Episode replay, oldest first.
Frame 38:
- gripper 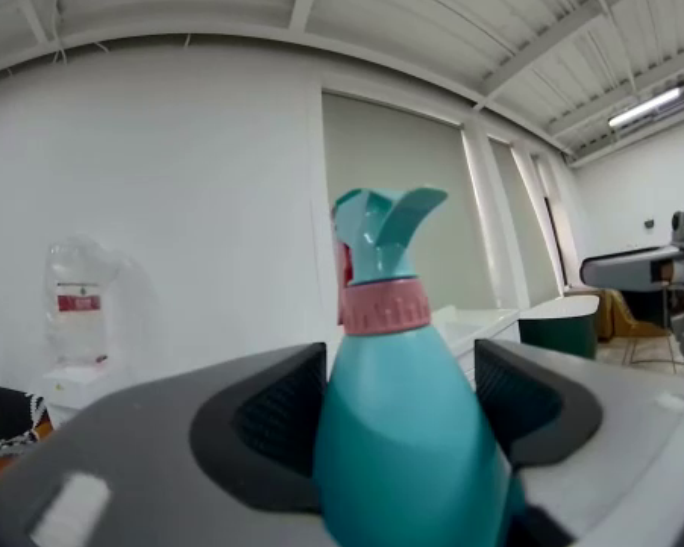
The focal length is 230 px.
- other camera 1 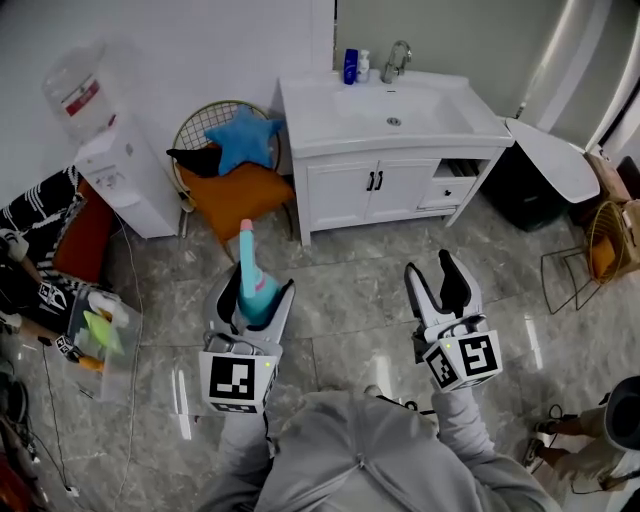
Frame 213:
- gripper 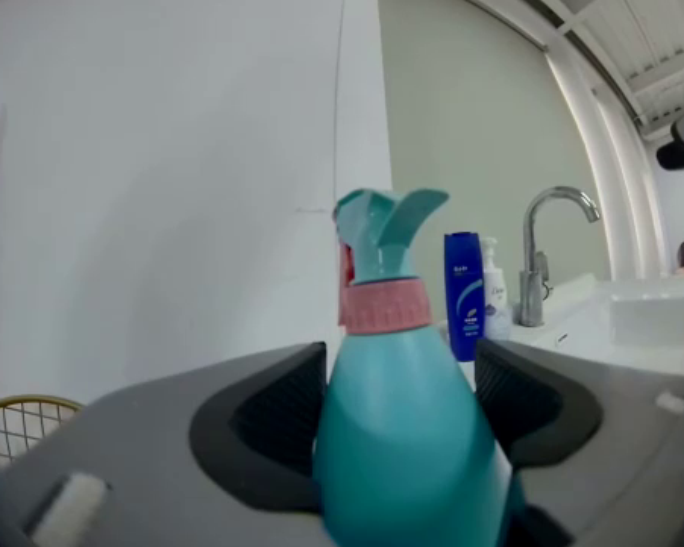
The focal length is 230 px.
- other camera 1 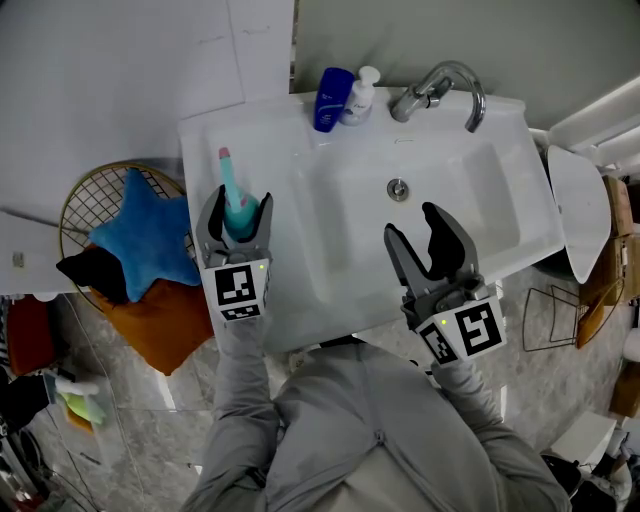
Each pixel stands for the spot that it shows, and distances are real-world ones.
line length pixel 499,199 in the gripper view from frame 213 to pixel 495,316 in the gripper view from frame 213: 0.48m
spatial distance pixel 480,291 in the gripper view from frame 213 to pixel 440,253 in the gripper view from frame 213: 0.26m
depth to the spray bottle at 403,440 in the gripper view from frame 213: 0.06m
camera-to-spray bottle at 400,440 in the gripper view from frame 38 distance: 0.06m
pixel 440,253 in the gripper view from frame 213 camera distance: 0.52m
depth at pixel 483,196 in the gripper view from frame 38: 1.74m
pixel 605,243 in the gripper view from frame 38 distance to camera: 2.22m
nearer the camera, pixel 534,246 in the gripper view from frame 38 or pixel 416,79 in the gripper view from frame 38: pixel 416,79 in the gripper view from frame 38
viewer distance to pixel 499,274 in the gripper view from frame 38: 1.70m
